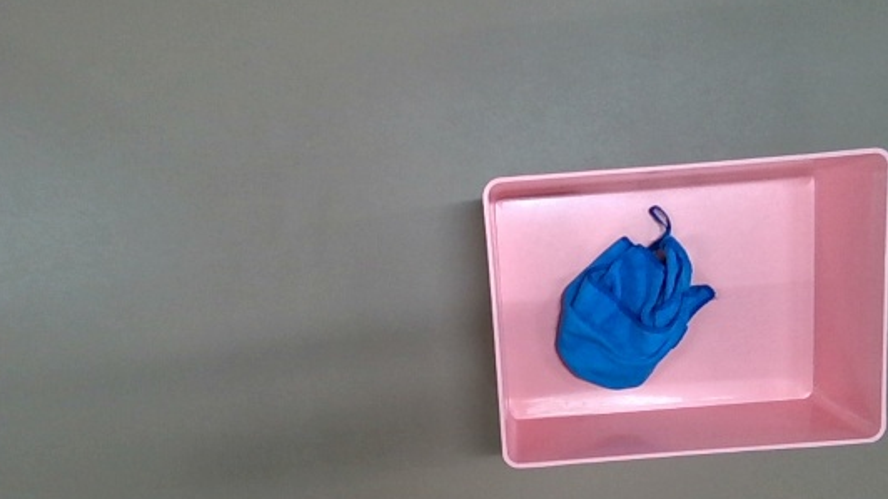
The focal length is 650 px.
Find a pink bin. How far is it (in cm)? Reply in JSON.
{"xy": [775, 367], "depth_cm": 63.1}
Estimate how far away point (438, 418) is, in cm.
64.7
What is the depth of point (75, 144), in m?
0.611
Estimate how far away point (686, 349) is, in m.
0.630
